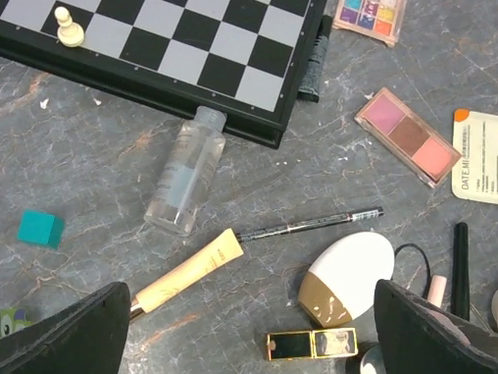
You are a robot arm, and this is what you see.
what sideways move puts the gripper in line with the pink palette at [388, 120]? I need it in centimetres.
right by 14 centimetres

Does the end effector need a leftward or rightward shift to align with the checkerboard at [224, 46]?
left

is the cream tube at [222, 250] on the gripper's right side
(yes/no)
no

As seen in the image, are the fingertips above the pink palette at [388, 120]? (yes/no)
no

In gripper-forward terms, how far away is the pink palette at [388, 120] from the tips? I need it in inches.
approximately 11 inches

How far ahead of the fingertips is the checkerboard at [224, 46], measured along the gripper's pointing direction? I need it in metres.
approximately 0.29 metres

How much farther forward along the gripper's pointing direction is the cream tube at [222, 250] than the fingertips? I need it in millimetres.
approximately 141 millimetres

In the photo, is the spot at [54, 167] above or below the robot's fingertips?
above

